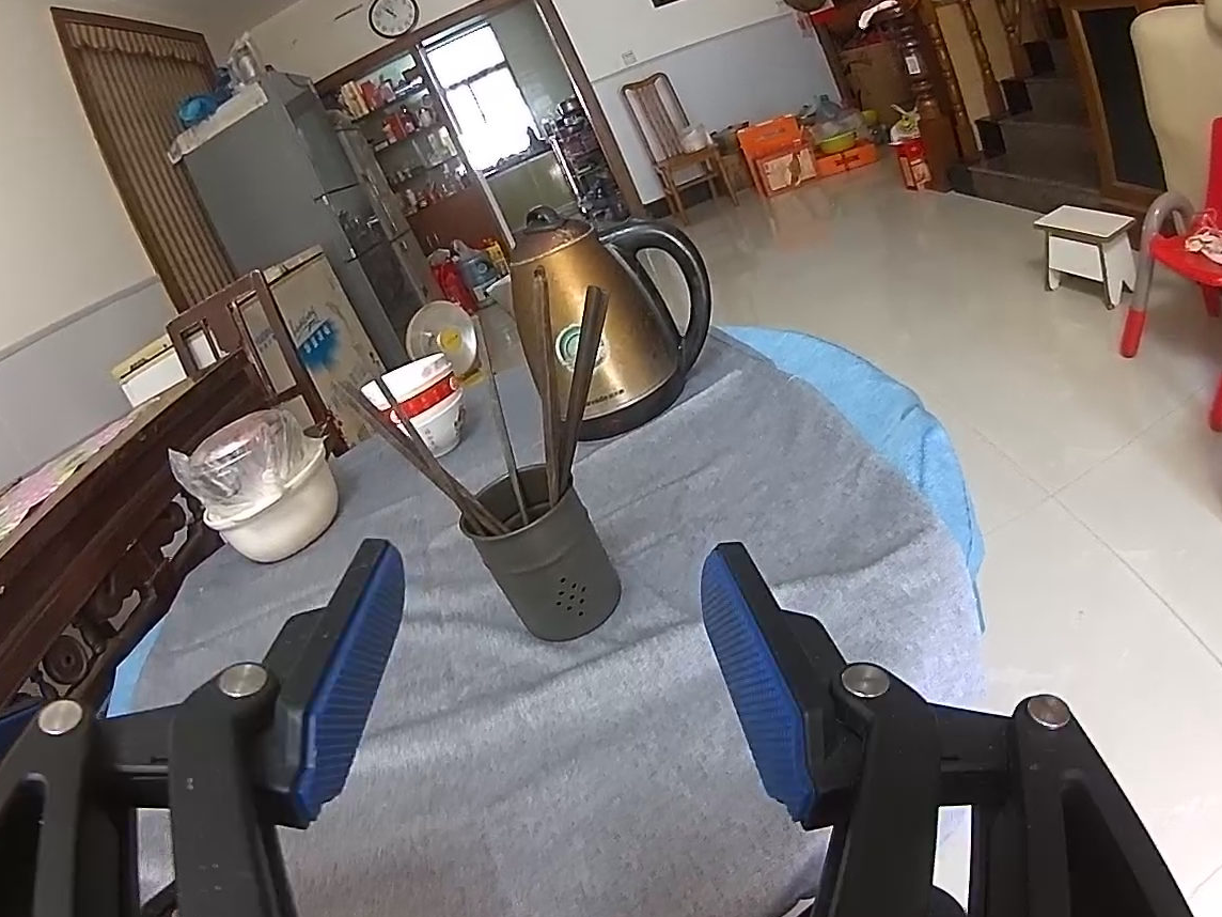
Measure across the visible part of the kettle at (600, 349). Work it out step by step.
Actual size ≈ 21.8 cm
Edges: (588, 440), (618, 227)
Size in the image = √((618 − 588)² + (440 − 227)²) = 215 px
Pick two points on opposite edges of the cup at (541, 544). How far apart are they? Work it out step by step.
Actual size ≈ 12.3 cm
Edges: (499, 480), (596, 627)
Size in the image = √((596 − 499)² + (627 − 480)²) = 176 px
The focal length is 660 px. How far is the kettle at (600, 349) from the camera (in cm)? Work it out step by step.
Depth = focal length × actual size / size in the image = 660 × 21.8 / 215 = 66.9 cm
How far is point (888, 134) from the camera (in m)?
3.953
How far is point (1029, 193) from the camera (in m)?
2.039
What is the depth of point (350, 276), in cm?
305.3
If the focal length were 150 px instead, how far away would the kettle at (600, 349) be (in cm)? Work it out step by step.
Depth = focal length × actual size / size in the image = 150 × 21.8 / 215 = 15.2 cm
